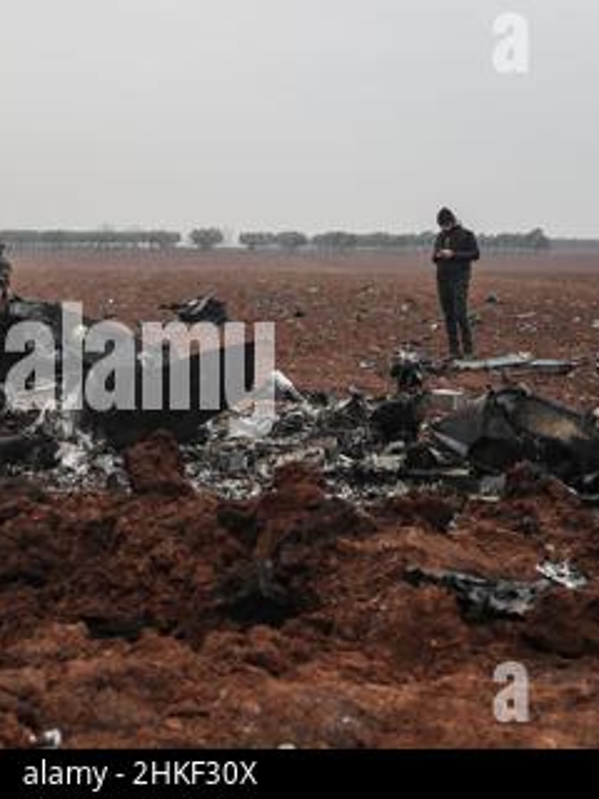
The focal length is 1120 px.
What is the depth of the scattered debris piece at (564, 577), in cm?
523.6
